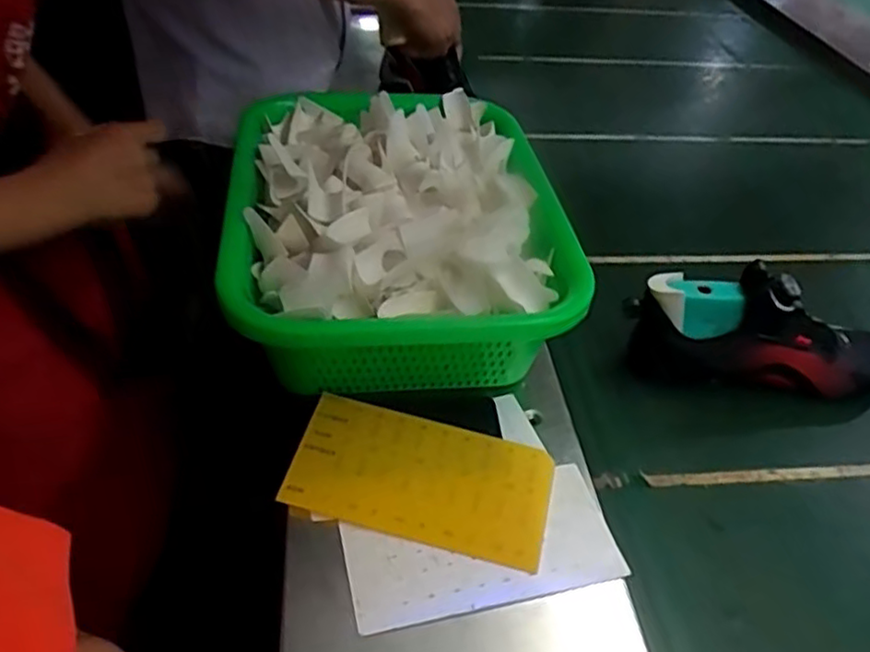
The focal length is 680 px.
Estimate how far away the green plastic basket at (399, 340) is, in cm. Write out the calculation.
Endpoints: (216, 272), (593, 272)
Actual size ≈ 37.3 cm
Size in the image = 593 - 216 = 377 px
Distance from the camera = focal length · actual size / size in the image = 680 · 37.3 / 377 = 67.3 cm
